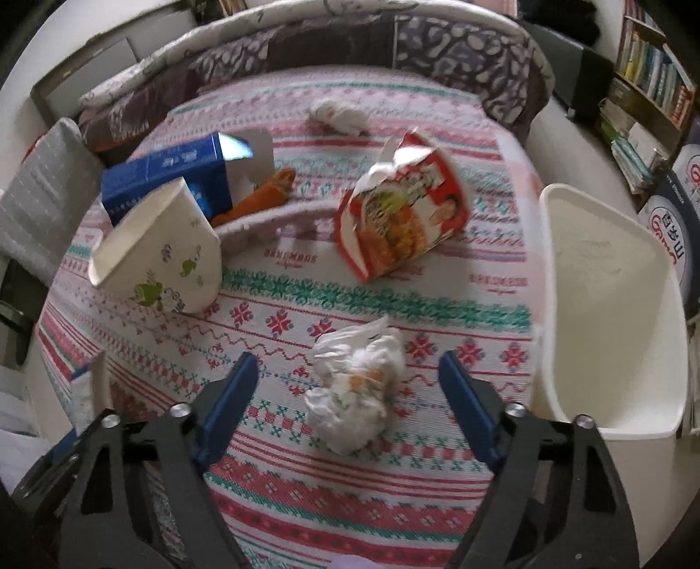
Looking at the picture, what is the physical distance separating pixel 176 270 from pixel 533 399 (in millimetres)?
225

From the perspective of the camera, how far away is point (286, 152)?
243mm

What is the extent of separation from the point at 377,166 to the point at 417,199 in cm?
2.9

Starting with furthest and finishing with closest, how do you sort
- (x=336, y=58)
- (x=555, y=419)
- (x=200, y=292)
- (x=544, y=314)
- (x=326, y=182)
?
(x=336, y=58), (x=326, y=182), (x=200, y=292), (x=544, y=314), (x=555, y=419)

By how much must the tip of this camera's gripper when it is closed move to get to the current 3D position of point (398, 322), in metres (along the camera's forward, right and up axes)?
(0.025, 0.027, 0.015)

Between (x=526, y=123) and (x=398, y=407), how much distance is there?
0.558 m

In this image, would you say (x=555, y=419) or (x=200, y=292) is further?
(x=200, y=292)

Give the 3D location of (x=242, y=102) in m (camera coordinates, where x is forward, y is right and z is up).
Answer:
(0.320, -0.165, 0.282)

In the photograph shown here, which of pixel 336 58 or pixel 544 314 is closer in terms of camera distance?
pixel 544 314

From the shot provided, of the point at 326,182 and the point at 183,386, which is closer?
the point at 183,386

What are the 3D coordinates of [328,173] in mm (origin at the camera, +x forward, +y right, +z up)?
(220, -19, 97)

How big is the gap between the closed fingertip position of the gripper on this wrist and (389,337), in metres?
0.022

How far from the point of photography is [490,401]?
7.5cm

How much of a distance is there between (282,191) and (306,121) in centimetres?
13.4

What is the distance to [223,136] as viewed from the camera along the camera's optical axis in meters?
0.184

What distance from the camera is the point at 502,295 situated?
0.495 feet

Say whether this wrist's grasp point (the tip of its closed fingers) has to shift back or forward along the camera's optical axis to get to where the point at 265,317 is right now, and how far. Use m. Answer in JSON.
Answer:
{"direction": "forward", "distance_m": 0.036}

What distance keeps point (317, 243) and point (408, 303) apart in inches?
2.98

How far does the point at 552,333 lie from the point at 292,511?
0.616 ft

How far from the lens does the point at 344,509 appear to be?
0.108m

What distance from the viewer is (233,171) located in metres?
0.185

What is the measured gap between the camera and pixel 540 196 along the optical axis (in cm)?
18.5

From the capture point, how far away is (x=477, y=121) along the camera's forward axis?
247 mm

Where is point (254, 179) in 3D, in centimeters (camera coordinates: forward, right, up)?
(20.3, -7.9, 8.9)

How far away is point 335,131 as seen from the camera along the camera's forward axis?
0.251 m

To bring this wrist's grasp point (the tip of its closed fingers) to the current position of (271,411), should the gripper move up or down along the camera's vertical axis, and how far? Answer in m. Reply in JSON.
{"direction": "down", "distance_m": 0.035}

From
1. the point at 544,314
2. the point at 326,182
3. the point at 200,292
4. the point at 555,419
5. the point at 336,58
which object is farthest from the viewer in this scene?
the point at 336,58
